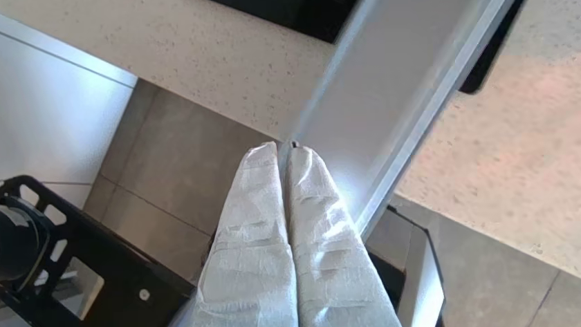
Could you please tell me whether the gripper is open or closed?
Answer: Almost fully closed
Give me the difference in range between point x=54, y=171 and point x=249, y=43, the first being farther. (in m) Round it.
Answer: by 0.70 meters
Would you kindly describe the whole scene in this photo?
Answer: Two gripper fingers covered in wrinkled silver material point up from the bottom of the photo towards a long, smooth silver panel that crosses the view diagonally. Behind them are a speckled beige counter and a grey tiled floor, with a pale cabinet-like surface at the upper left. A black part with cut-outs is visible at the lower left, and there are dark areas at the top edge.
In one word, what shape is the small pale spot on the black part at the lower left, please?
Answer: Round
